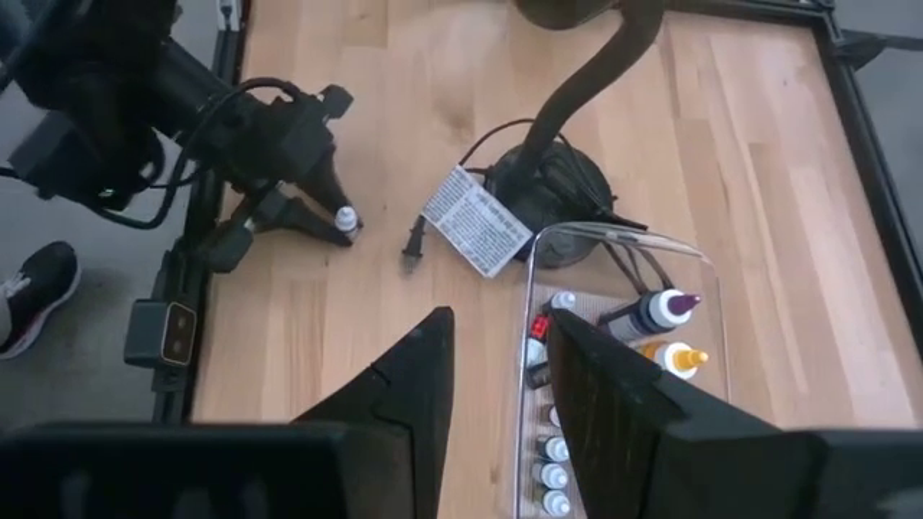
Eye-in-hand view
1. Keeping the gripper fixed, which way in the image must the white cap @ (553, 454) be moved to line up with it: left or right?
Left.
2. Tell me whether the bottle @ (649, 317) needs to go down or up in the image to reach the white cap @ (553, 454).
Down.
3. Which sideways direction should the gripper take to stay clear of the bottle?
Left.
